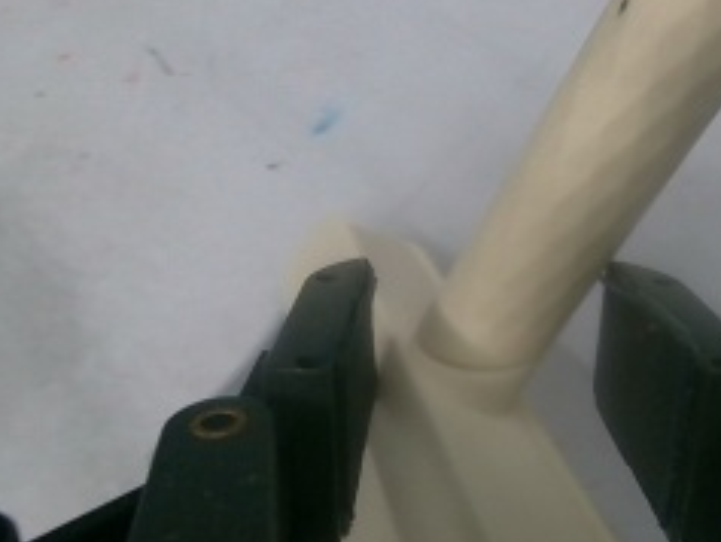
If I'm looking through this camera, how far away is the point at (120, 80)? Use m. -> 0.274 m
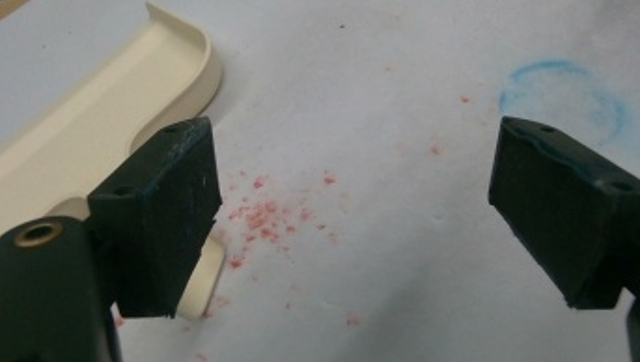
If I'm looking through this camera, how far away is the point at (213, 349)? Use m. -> 0.150 m
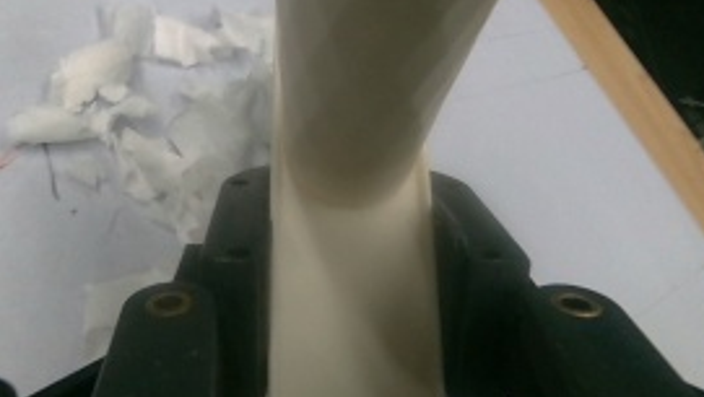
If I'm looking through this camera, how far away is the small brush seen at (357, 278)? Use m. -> 0.087 m
